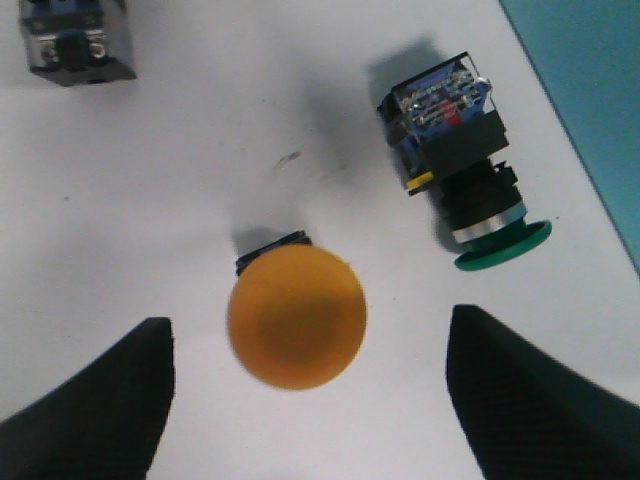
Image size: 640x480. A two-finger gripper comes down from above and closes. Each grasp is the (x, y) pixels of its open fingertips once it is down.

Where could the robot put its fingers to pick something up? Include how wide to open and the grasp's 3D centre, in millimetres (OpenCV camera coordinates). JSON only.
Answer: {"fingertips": [[407, 70], [488, 270]], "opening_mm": 90, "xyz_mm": [53, -20, 205]}

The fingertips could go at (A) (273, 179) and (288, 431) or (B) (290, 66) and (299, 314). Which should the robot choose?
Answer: A

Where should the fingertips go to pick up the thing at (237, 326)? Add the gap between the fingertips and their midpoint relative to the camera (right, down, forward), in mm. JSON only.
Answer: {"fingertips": [[203, 321], [384, 285]], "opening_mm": 61, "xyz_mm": [-8, 28, 161]}

